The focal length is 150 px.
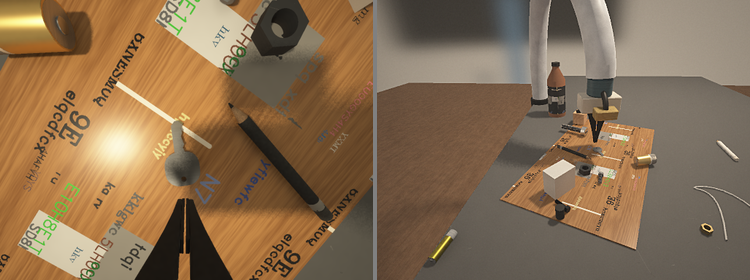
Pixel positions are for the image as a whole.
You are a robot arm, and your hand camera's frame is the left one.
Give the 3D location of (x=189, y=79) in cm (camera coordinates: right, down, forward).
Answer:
(0.2, -4.3, 10.8)

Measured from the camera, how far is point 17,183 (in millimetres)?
114

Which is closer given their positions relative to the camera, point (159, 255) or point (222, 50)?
point (159, 255)

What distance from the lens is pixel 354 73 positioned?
0.358 ft

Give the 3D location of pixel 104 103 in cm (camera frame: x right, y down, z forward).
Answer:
(-5.8, -2.6, 10.8)

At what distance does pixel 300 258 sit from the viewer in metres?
0.126

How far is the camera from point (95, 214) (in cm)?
11.8

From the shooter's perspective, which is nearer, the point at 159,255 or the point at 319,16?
the point at 159,255

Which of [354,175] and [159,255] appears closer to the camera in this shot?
[159,255]

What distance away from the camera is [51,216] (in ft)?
0.386

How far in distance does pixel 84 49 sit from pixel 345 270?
269mm

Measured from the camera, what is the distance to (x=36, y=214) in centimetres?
11.7

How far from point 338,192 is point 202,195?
4.17 inches

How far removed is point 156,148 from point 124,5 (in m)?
0.098

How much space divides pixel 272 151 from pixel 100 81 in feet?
0.422

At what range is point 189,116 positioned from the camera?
11.1cm

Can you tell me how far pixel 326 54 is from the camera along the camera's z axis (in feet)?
0.352
